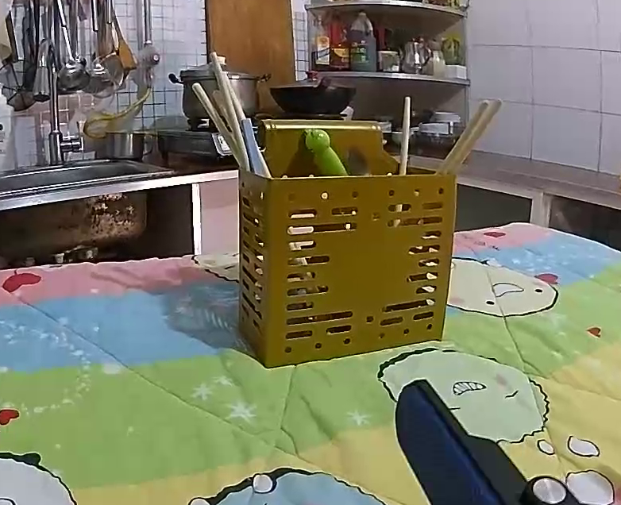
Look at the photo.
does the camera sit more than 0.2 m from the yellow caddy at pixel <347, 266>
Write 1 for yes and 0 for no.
1
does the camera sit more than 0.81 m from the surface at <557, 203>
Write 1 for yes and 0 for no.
1
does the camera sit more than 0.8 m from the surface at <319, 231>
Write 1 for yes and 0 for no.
0
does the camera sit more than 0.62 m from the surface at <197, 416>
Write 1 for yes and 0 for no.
0
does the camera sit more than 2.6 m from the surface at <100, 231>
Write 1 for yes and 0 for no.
0
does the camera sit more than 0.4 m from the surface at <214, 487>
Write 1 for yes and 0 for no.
0
